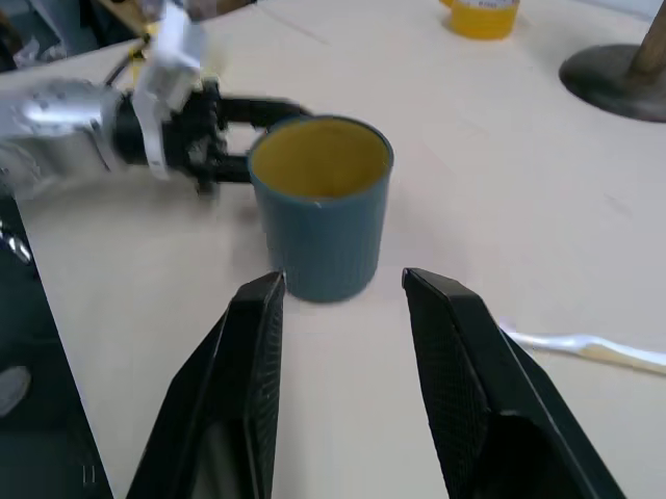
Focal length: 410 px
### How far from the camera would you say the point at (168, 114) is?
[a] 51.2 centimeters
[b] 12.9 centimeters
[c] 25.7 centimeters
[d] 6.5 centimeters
[c] 25.7 centimeters

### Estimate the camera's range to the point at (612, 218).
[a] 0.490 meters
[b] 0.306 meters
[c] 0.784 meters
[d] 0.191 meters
[b] 0.306 meters

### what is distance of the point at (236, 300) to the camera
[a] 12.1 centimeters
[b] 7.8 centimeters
[b] 7.8 centimeters

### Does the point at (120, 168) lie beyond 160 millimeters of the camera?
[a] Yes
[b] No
[a] Yes

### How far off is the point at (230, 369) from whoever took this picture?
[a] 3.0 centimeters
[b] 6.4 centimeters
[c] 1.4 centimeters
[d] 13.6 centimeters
[b] 6.4 centimeters

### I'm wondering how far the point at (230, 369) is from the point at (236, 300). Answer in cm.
1.7 centimeters

